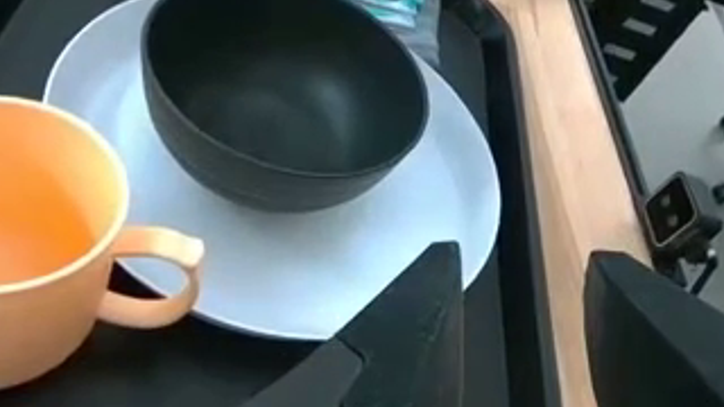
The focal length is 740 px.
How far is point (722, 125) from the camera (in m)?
2.541
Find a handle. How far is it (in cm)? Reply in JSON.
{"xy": [143, 313], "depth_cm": 31.8}
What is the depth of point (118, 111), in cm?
39.8
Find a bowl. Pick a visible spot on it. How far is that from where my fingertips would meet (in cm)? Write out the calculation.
Where the fingertips would meet: at (526, 276), depth ~ 11.0 cm
Bowl: at (283, 80), depth ~ 44.8 cm
Forward = object depth - fingertip depth = 44.8 - 11.0 = 33.8 cm
Right of the fingertips ~ -11.7 cm
Down from the fingertips ~ -6.0 cm
Distance = sqrt(forward**2 + right**2 + down**2) = sqrt(33.8**2 + (-11.7)**2 + (-6.0)**2) = 36.3 cm
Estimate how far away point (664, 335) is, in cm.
7.5
